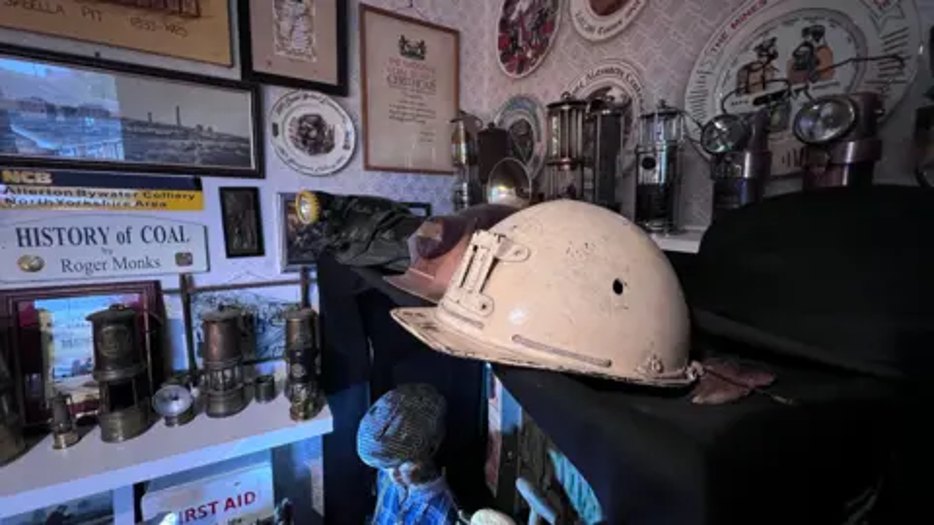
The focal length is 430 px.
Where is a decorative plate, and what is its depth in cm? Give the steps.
Position in the image: (312, 133)
Opposite edges: (277, 102), (347, 162)
Span in the image = sqrt((347 - 277)^2 + (162 - 102)^2) = 92 px
True span ≈ 23.5 cm
Distance from the camera = focal length * true span / span in the image = 430 * 23.5 / 92 = 109.8 cm
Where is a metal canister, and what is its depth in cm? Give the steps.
Position in the image: (119, 374)
Opposite edges: (111, 306), (125, 440)
Span in the image = sqrt((125 - 111)^2 + (440 - 306)^2) = 135 px
True span ≈ 25.8 cm
Distance from the camera = focal length * true span / span in the image = 430 * 25.8 / 135 = 82.2 cm
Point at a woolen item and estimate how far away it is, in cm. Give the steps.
Position in the image: (401, 426)
Opposite edges: (360, 457), (442, 397)
Span in the image = sqrt((442 - 360)^2 + (457 - 397)^2) = 102 px
True span ≈ 18.4 cm
Distance from the camera = focal length * true span / span in the image = 430 * 18.4 / 102 = 77.6 cm
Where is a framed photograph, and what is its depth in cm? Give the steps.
Position in the image: (296, 236)
Opposite edges: (287, 193), (304, 265)
Span in the image = sqrt((304 - 287)^2 + (265 - 193)^2) = 74 px
True span ≈ 18.9 cm
Distance from the camera = focal length * true span / span in the image = 430 * 18.9 / 74 = 109.8 cm
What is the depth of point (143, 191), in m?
0.929
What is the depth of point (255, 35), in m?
1.012
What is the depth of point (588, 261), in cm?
46.7
